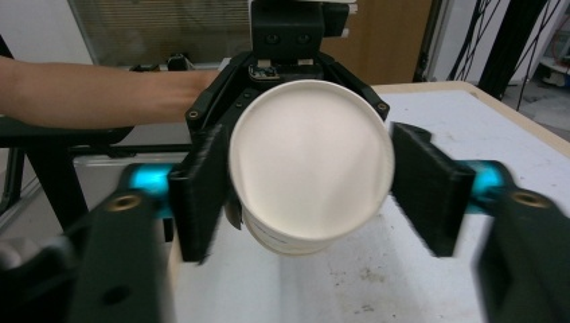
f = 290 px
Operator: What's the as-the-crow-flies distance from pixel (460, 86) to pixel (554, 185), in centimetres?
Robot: Straight line: 35.8 centimetres.
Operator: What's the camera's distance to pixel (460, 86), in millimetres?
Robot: About 648 millimetres.
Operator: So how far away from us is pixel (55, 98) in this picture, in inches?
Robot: 13.3 inches.
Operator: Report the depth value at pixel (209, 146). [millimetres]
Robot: Depth: 90 millimetres.
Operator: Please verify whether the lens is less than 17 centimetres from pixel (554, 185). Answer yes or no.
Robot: no
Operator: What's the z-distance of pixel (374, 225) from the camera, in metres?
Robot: 0.311 metres from the camera.
